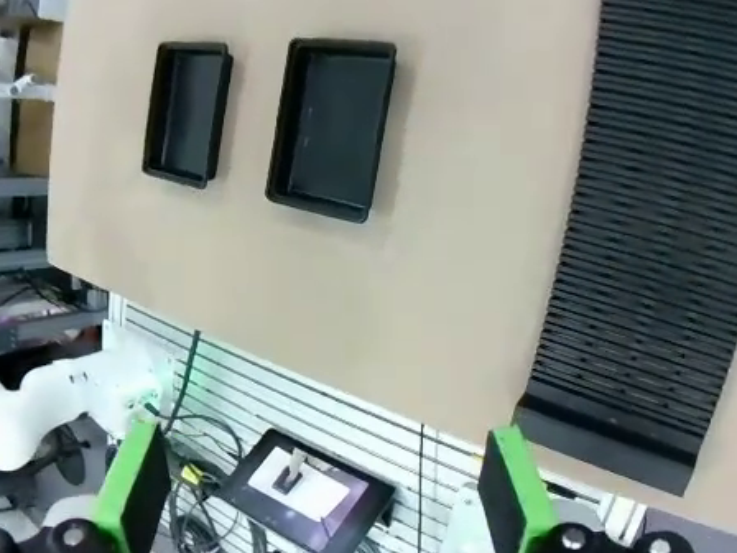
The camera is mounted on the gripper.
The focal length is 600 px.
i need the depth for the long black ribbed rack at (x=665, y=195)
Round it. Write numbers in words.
Forty-six centimetres.
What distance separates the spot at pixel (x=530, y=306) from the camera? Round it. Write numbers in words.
Fifty-six centimetres.
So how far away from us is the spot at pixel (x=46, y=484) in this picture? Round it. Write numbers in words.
Three hundred thirteen centimetres.
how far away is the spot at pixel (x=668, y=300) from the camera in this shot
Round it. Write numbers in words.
Forty-seven centimetres.
